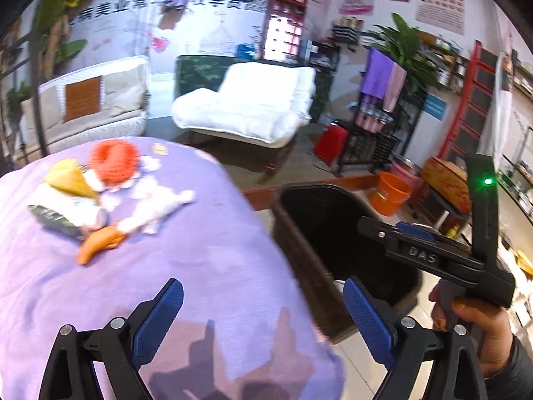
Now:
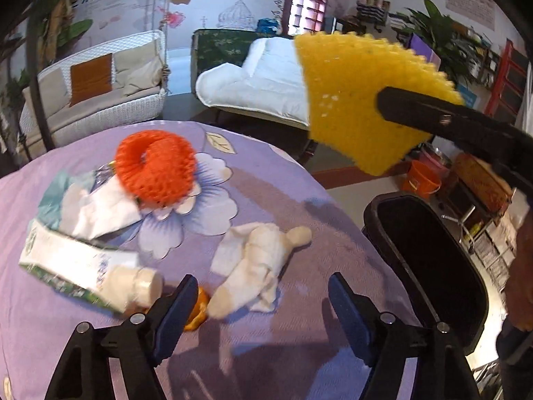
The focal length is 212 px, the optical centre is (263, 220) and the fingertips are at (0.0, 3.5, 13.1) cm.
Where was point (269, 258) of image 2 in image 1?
[158, 206]
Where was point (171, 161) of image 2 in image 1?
[121, 157]
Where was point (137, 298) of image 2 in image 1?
[89, 224]
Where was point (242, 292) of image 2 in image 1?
[138, 221]
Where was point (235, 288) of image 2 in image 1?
[136, 219]
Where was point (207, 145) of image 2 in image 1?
[150, 150]
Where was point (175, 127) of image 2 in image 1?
[134, 139]
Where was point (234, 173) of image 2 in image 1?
[163, 166]
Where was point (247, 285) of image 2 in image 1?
[142, 218]
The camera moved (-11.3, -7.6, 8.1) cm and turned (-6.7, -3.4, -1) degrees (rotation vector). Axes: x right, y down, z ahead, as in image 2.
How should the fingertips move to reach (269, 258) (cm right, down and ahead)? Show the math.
Same point in image 1: (158, 206)
Lens distortion: too large to triangulate
Depth by eye: about 14.9 cm
Right of the camera = (x - centre x) * depth / focal length = (269 - 263) * 14.9 / 212 = 0.4 cm
Down from the camera = (y - centre y) * depth / focal length = (258 - 220) * 14.9 / 212 = 2.7 cm
From the fingertips = (right, down, depth) - fingertips = (0.4, 2.7, 14.9) - (0.0, 3.5, 13.1) = (0.4, -0.8, 1.8) cm
Between the fingers? no
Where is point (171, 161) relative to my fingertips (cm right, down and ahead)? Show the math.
Same point in image 1: (121, 157)
Lens distortion: too large to triangulate
Depth by eye: about 18.1 cm
Right of the camera: about -8.7 cm
Down from the camera: about -5.5 cm
From the fingertips = (right, down, depth) - fingertips = (-8.7, -5.5, 18.1) - (0.0, 3.5, 13.1) = (-8.7, -9.0, 5.0) cm
Between the fingers? no
